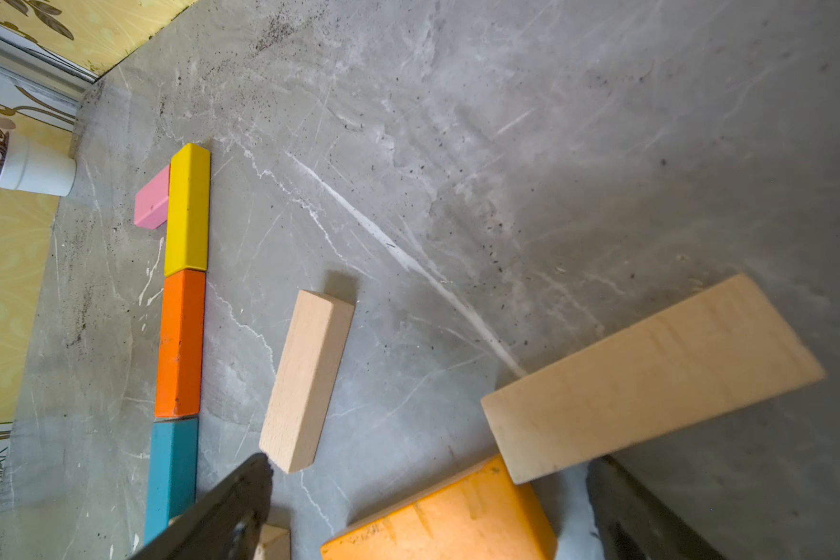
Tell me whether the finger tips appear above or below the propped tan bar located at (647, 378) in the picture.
Below

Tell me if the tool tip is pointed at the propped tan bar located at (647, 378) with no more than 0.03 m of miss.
No

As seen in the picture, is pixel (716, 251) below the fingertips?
No

